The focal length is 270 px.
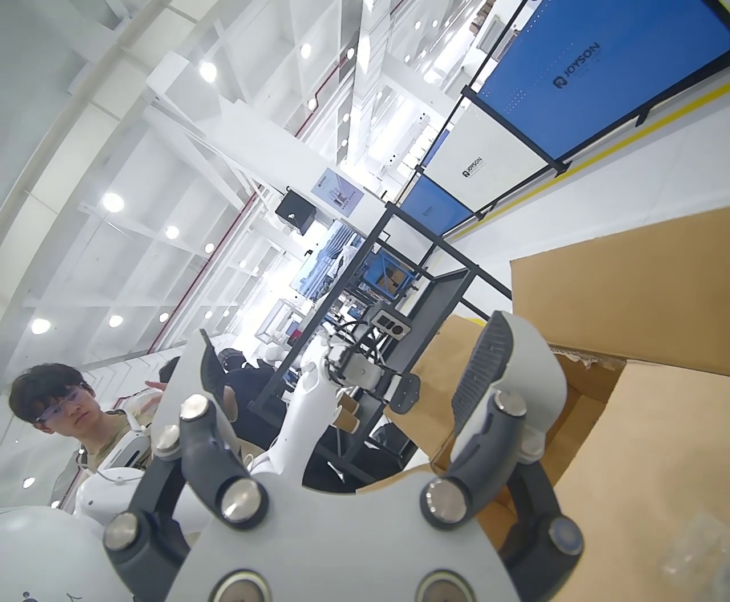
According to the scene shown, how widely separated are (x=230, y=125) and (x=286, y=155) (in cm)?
79.6

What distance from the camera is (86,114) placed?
2.652 metres

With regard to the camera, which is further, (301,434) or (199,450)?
(301,434)

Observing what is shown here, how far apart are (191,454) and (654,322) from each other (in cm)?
33.0

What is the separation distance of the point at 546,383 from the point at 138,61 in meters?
4.307

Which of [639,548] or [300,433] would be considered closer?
[639,548]

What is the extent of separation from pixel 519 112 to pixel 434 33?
417.8cm

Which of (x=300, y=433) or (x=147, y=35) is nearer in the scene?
(x=300, y=433)

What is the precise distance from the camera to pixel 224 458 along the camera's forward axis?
0.221 ft

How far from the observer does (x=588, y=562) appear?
0.179 metres

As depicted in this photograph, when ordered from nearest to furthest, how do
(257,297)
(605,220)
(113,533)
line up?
(113,533) → (605,220) → (257,297)

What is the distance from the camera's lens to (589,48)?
1.432 m

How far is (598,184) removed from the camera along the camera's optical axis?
1.697 metres

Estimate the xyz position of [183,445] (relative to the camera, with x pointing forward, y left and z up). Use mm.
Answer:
(72, 46, -38)

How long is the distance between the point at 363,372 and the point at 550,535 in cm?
33.7

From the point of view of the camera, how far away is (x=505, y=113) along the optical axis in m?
2.162

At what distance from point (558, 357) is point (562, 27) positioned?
2.256 meters

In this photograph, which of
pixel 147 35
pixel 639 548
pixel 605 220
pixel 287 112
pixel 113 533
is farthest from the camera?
pixel 287 112

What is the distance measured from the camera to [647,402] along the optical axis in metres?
0.206

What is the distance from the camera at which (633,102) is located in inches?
59.45

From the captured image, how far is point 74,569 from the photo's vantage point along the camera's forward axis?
10.28 inches

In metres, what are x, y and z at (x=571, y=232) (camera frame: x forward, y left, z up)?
(1.672, -1.359, 0.443)

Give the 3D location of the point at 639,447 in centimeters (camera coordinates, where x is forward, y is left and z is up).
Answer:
(19.5, -21.8, -11.0)
